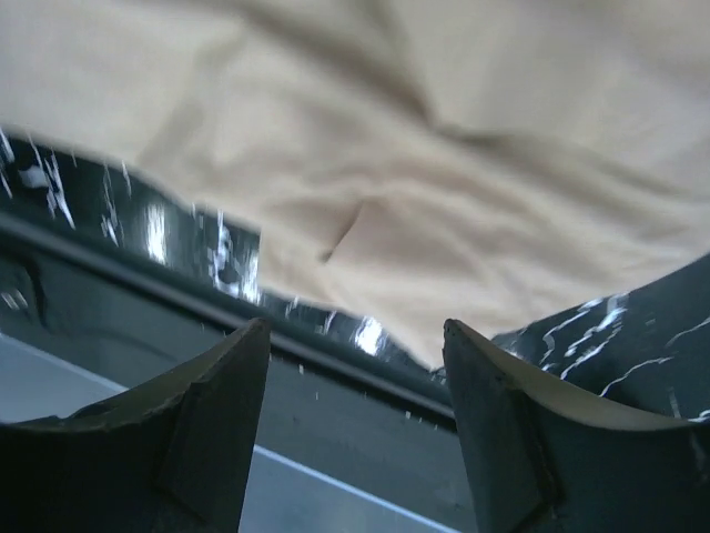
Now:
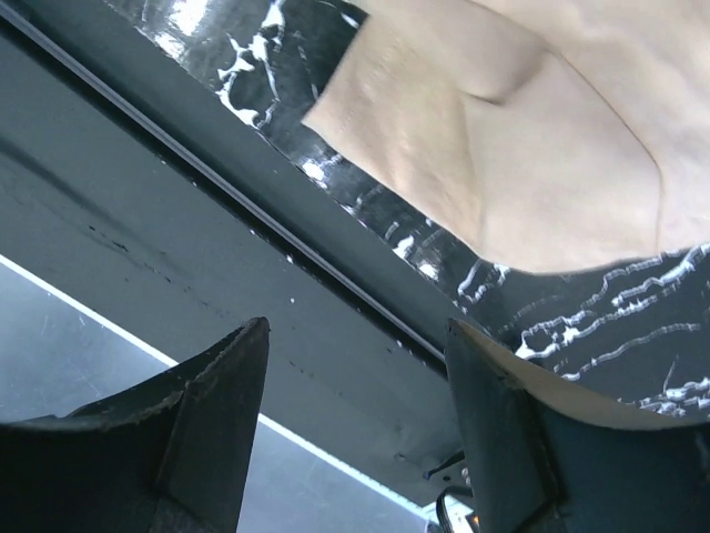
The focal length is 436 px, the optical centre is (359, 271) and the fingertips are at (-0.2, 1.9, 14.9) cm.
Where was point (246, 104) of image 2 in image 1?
[231, 281]
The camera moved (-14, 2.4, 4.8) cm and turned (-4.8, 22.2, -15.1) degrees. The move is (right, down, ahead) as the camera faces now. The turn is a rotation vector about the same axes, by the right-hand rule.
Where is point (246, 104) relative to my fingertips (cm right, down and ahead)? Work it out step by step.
Match in image 1: (231, 281)
Lens distortion: small
Corrected for the turn = (231, 281) rotated by (4.8, -22.2, 15.1) degrees = (20, 175)
Disparity in x = 20 − 246 = -226 px
Pixels from centre = 20 − 359 = -339 px
Depth = (focal length × move right − pixels from centre × move ahead) / disparity = (436 × (-14) − (-339) × 4.8) / (-226) = (-6104 − (-1627.2)) / (-226) = -4476.8 / (-226) = 19.8 cm
Right of the camera = (x − centre x) × depth / focal length = (246 − 359) × 19.8 / 436 = -5.1 cm
Down from the camera = (y − centre y) × depth / focal length = (104 − 271) × 19.8 / 436 = -7.6 cm
Offset = (right, down, depth) − fingertips = (-5.1, -7.6, 19.8) − (-0.2, 1.9, 14.9) = (-4.9, -9.5, 4.9) cm
Between the fingers? no
